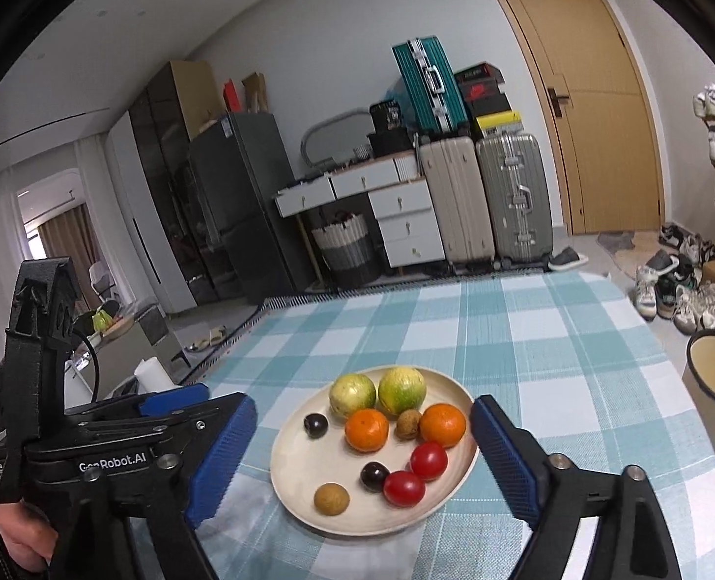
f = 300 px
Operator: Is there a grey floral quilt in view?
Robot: Nope.
Operator: Give me the depth of the small brown fruit at [407, 424]. Answer in centimeters. Tell me briefly.
Robot: Depth: 25 centimetres.
Operator: How far back from the lens is the dark plum at [315, 425] in centimeters? Answer in a sentence.
Robot: The camera is 29 centimetres from the dark plum at [315, 425].
Operator: Give the depth of the surface at [134, 208] relative to the camera. Answer in centimeters. Answer in a sentence.
Robot: The surface at [134, 208] sits about 260 centimetres away.
Operator: Locate a yellow-green fruit and estimate the distance from the camera (centimeters).
Robot: [352, 394], 29 centimetres
